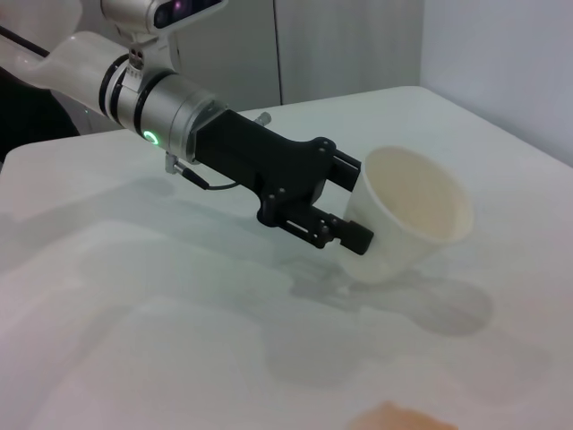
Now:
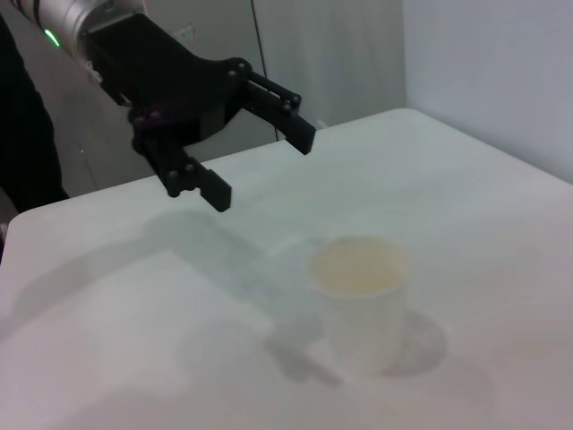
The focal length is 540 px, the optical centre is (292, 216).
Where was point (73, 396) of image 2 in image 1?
[55, 320]
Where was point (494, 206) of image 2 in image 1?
[495, 185]
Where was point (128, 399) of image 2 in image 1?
[110, 328]
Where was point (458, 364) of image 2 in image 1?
[444, 324]
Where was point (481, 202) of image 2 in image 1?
[482, 181]
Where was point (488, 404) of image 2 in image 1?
[470, 363]
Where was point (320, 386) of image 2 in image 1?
[304, 332]
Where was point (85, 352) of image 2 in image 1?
[71, 281]
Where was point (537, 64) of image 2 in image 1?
[552, 49]
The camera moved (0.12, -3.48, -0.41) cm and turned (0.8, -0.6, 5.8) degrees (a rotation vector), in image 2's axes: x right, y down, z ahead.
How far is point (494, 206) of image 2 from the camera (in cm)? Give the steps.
Match in image 1: (495, 185)
Lens distortion: small
Without the rotation = (495, 185) rotated by (-0.8, 0.6, -5.8) degrees = (497, 172)
Parallax in y = 172 − 206 = -34 px
Pixels from centre = 172 − 216 = -44 px
Depth = (focal length × move down − pixels from centre × move ahead) / parallax = (540 × (-3.48) − (-44) × (-0.41)) / (-34) = (-1879.2 − 18.04) / (-34) = -1897.24 / (-34) = 55.8 cm
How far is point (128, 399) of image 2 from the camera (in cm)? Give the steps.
Match in image 1: (110, 328)
Lens distortion: small
Without the rotation = (110, 328) rotated by (-0.8, 0.6, -5.8) degrees = (128, 353)
Parallax in y = 353 − 399 = -46 px
Pixels from centre = 353 − 216 = 137 px
Depth = (focal length × move down − pixels from centre × move ahead) / parallax = (540 × (-3.48) − 137 × (-0.41)) / (-46) = (-1879.2 − (-56.17)) / (-46) = -1823.03 / (-46) = 39.6 cm
